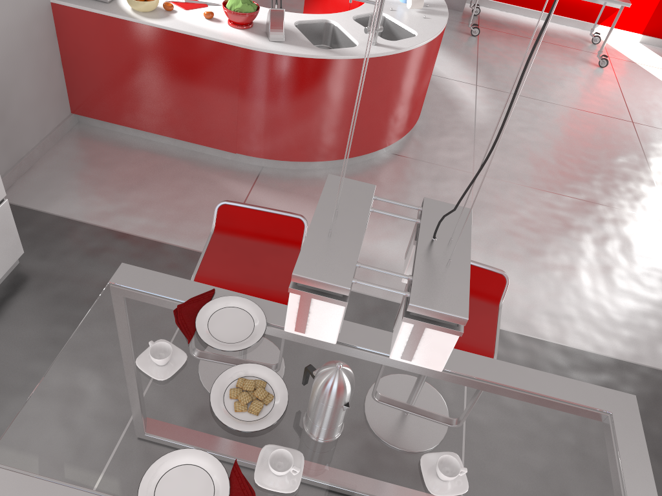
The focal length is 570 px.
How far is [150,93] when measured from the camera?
12.4ft

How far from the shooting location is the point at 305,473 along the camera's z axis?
4.80 ft

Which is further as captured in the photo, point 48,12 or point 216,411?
point 48,12

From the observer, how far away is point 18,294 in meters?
2.95

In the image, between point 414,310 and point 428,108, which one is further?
point 428,108

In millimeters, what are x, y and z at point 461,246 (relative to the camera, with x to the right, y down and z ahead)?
(244, -3, 1069)

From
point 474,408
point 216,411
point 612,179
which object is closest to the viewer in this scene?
point 216,411

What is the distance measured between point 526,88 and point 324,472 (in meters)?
5.01

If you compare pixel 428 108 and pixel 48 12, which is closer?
pixel 48 12

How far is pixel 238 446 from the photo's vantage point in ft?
4.89

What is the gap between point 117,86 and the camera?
3780mm

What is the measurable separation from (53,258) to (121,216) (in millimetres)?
473

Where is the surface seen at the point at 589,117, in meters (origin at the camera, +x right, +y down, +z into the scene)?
(2.40, -1.22, 5.34)

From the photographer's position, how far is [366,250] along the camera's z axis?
3577 millimetres

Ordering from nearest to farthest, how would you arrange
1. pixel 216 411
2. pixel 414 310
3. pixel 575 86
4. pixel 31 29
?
pixel 414 310 → pixel 216 411 → pixel 31 29 → pixel 575 86

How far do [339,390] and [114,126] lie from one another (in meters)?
3.32

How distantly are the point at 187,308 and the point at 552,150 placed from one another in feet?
12.9

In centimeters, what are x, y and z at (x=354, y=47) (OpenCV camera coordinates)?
(15, -126, 361)

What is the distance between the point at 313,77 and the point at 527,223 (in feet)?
5.87

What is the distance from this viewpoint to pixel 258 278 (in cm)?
227

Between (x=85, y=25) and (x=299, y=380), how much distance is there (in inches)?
116

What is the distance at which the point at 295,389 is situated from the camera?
5.37ft

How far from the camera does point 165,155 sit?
3.96m
